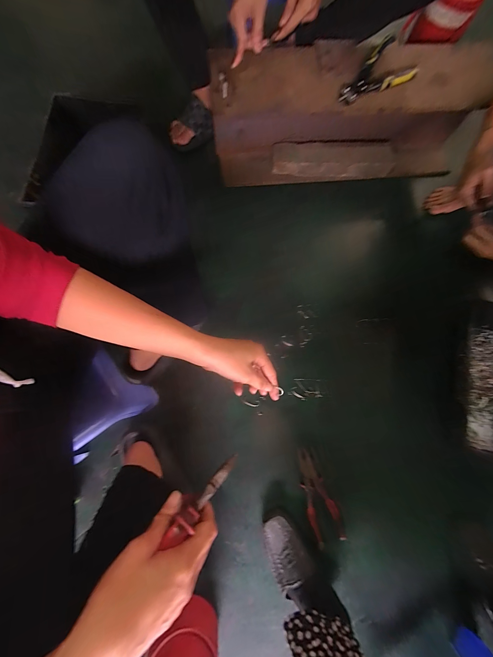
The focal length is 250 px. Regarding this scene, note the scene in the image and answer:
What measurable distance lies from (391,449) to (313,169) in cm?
77.5

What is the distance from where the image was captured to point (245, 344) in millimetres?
329

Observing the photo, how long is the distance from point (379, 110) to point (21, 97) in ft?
3.069

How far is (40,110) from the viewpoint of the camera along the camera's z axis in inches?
27.31

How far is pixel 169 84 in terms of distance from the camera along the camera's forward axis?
871 millimetres

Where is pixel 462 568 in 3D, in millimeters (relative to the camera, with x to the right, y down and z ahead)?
(451, 501, 519)

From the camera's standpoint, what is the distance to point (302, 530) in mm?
532

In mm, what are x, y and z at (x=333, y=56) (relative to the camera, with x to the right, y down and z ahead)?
(203, -635, 581)

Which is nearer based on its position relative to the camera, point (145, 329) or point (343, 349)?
point (145, 329)

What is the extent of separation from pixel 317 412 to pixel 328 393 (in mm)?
55

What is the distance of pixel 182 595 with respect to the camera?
20.2 centimetres

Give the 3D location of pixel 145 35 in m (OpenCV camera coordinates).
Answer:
(-0.328, -0.945, 0.803)

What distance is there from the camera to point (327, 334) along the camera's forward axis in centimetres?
64.9

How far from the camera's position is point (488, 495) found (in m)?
0.536

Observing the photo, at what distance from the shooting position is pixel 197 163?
74.4cm

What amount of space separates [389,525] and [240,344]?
587 millimetres

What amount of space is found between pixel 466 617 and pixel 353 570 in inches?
9.49

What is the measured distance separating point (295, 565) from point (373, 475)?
0.839ft

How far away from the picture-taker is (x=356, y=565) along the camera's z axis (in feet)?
1.786

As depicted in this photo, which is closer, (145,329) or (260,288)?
(145,329)

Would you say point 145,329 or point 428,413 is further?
point 428,413
